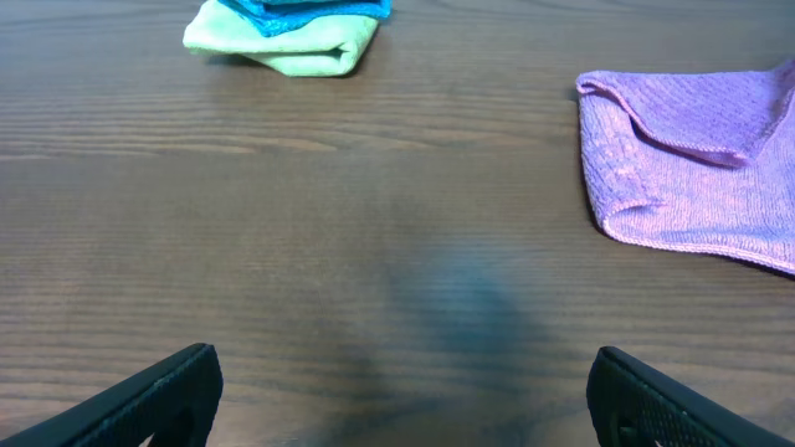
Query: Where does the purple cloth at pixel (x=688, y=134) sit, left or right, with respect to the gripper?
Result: right
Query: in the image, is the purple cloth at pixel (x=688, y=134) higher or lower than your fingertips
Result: higher
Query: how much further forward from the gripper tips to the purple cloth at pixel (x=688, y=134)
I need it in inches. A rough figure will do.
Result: 9
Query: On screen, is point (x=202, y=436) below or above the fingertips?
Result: below
